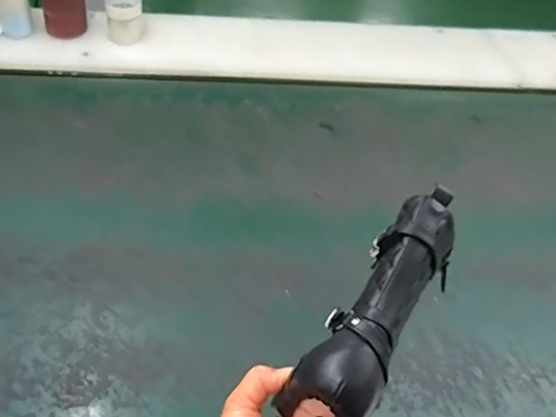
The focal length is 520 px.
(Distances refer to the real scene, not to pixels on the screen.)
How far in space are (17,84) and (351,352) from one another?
1.033 metres

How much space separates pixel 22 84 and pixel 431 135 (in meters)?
0.924

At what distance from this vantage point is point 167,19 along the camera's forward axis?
1217 mm

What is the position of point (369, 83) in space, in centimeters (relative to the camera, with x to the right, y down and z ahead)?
(21.3, -30.6, 128.7)

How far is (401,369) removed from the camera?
2.642 ft

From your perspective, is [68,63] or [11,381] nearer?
[11,381]

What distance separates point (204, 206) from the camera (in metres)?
0.967

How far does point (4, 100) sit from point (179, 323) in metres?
0.672

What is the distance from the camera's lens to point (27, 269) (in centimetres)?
81.0

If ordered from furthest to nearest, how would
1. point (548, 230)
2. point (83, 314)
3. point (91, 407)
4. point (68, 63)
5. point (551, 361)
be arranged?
point (68, 63) > point (548, 230) > point (551, 361) > point (83, 314) > point (91, 407)

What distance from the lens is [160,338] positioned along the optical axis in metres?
0.755

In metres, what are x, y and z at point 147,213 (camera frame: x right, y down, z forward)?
(-0.246, 0.009, 0.935)

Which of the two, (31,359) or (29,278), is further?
(29,278)

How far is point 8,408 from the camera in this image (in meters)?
0.660

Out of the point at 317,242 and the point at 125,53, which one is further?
the point at 125,53

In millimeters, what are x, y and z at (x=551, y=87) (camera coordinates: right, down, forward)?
(667, -307, 1390)

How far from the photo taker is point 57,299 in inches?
30.41

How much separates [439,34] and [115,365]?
1.164 meters

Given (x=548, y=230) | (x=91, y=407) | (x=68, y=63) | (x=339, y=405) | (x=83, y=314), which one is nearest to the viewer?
(x=339, y=405)

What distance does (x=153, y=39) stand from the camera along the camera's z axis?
3.957 feet

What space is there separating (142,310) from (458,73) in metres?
0.991

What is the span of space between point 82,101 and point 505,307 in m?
0.913

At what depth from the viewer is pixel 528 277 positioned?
3.237 ft
